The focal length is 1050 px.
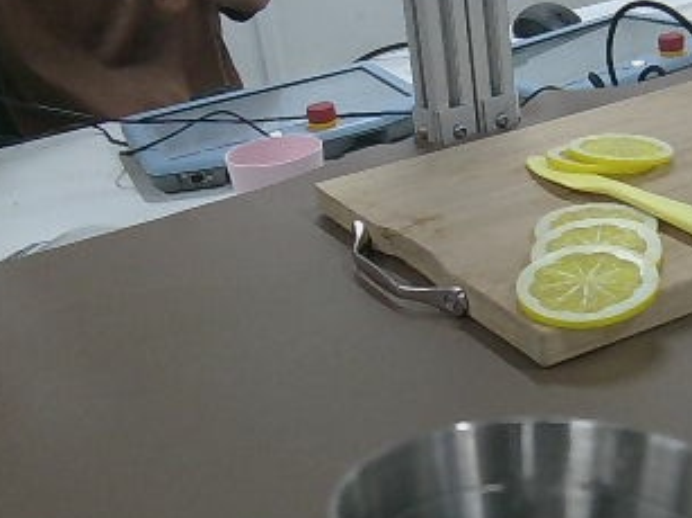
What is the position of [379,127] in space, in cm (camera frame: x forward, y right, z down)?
(104.8, 3.4, -13.1)

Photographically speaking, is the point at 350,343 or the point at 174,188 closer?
the point at 350,343

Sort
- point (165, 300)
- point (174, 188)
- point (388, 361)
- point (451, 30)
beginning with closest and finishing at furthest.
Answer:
point (388, 361) → point (165, 300) → point (451, 30) → point (174, 188)

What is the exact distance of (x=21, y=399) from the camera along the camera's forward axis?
0.458 m

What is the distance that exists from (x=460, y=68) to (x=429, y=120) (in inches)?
1.51

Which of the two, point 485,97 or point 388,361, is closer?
point 388,361

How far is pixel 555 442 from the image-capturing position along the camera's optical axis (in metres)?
0.137

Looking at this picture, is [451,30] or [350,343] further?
[451,30]

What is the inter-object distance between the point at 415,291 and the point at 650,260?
0.106 m

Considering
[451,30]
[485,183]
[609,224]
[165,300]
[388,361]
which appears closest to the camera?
[388,361]

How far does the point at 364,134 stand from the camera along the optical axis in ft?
3.435

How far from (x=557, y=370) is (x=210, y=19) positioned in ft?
4.278

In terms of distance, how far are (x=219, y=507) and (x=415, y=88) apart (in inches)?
15.11

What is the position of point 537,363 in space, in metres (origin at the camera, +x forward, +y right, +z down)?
(0.414, 0.077, 0.042)

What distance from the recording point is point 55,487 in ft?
1.284

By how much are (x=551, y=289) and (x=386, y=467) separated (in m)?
0.303

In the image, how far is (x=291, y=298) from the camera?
0.512 metres

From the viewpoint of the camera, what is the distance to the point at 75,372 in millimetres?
475

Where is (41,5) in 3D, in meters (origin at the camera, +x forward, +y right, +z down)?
(1.538, -0.423, -0.355)

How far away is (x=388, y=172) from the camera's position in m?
0.607

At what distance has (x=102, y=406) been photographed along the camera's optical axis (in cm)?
44.3

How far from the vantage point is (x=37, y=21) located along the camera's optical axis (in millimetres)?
1542

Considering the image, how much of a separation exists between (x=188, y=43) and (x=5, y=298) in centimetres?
109.8
